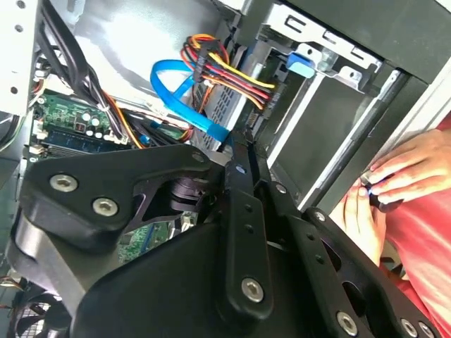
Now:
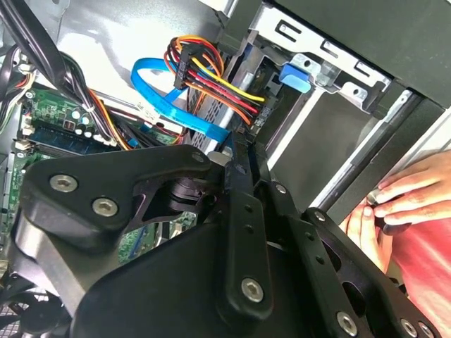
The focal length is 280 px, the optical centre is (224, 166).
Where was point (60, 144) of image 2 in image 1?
[73, 146]
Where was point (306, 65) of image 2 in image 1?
[309, 53]
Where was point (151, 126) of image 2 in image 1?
[160, 122]
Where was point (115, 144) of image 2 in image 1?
[125, 142]
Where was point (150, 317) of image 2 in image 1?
on the gripper
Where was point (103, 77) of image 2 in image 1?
[109, 79]
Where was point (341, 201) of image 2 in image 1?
[343, 175]
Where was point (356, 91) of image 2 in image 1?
[352, 74]
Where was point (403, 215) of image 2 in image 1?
[395, 192]
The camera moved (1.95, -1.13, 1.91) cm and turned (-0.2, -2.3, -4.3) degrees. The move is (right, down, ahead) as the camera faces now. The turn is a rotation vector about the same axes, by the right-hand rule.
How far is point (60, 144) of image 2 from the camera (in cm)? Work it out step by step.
Match in image 1: (73, 146)
Lens distortion: small
Corrected for the turn = (73, 146) rotated by (0.2, 2.3, 4.3) degrees = (89, 135)
Disparity in x = 89 - 60 = 29 px
Pixels from centre = 89 - 224 = -135 px
Depth = (focal length * move right - pixels from centre * move ahead) / disparity = (280 * 1.95 - (-135) * 1.91) / 29 = (546 - (-257.85)) / 29 = 803.85 / 29 = 27.7 cm
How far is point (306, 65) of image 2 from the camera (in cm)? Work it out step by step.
Match in image 1: (309, 53)
Lens distortion: small
Corrected for the turn = (309, 53) rotated by (0.2, 2.3, 4.3) degrees = (330, 58)
Disparity in x = 330 - 306 = 24 px
Pixels from centre = 330 - 224 = 106 px
Depth = (focal length * move right - pixels from centre * move ahead) / disparity = (280 * 1.95 - 106 * 1.91) / 24 = (546 - 202.46) / 24 = 343.54 / 24 = 14.3 cm
